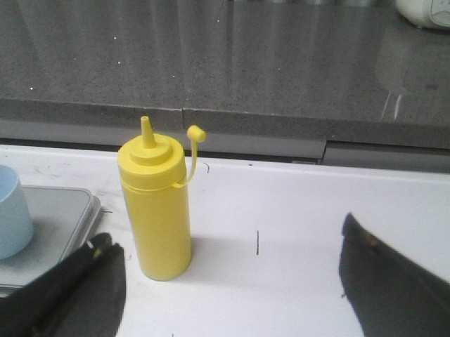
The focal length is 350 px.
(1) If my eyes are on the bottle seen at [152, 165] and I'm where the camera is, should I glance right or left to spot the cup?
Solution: Left.
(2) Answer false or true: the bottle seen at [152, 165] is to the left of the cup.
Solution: False.
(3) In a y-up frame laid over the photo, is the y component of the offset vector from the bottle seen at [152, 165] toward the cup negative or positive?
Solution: Negative.
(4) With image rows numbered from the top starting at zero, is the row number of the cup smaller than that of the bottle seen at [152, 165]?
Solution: No.
